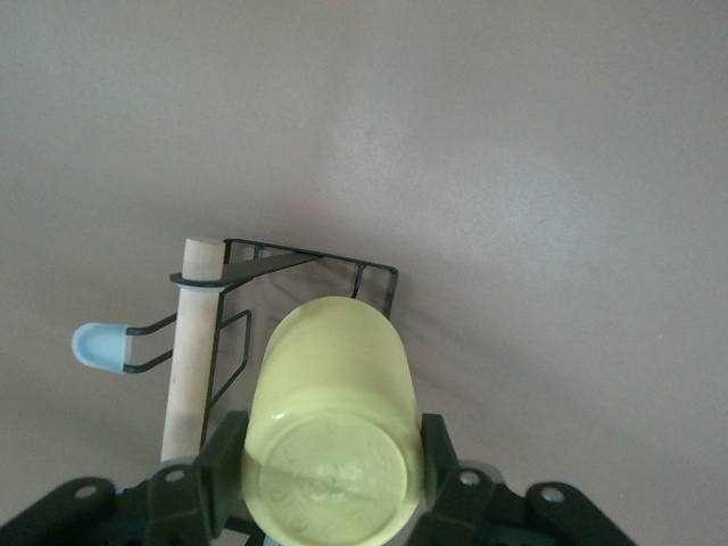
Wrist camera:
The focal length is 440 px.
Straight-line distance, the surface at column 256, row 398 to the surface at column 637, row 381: 28 centimetres.
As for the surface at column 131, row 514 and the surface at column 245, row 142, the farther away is the surface at column 245, row 142.
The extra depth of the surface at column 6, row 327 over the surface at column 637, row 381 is 5 centimetres.
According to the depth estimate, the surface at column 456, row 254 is 32 centimetres from the camera.
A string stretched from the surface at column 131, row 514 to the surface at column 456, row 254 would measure 25 centimetres.
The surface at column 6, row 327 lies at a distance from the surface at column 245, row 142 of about 26 centimetres.
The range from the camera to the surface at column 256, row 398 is 15 centimetres.
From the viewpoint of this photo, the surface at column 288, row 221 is 33 centimetres away.
